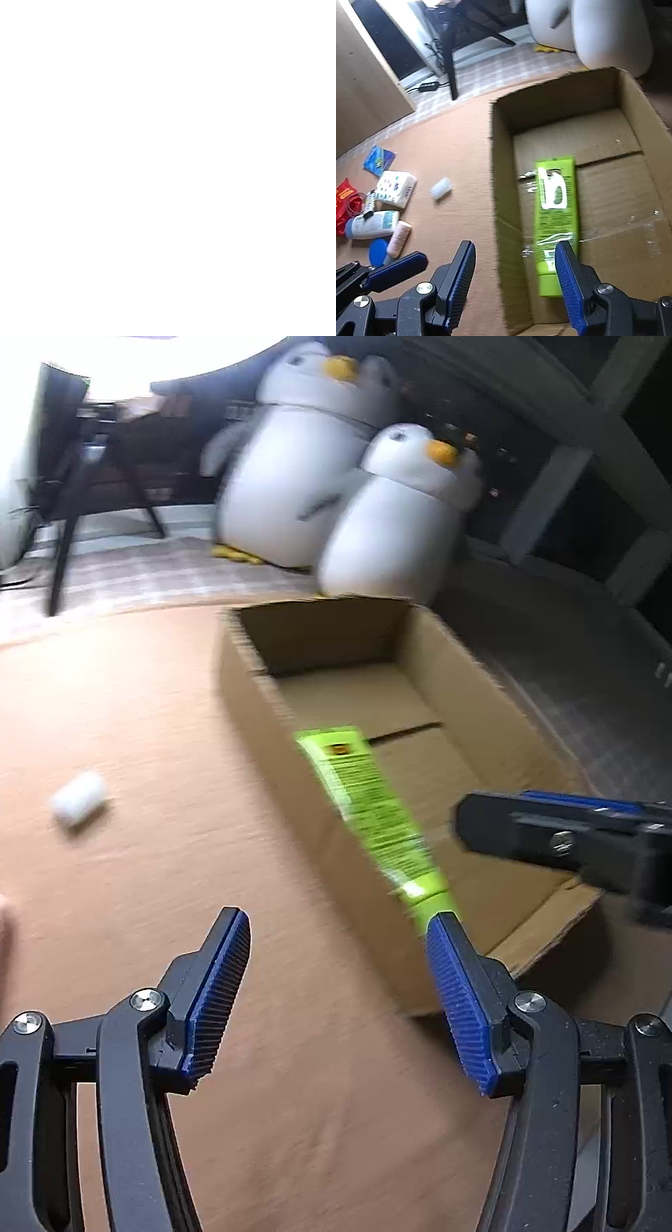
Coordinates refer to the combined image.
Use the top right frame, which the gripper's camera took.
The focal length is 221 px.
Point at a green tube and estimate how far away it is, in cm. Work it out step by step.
Pixel: (556, 213)
Endpoints: (533, 226), (579, 227)
Size in pixels = sqrt((579 - 533)**2 + (227 - 226)**2) = 46 px
Physical size ~ 4.6 cm
Depth = focal length * physical size / size in pixels = 221 * 4.6 / 46 = 22.1 cm
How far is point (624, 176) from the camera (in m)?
0.221
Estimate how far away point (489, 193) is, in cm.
27.7
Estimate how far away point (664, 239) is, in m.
0.178
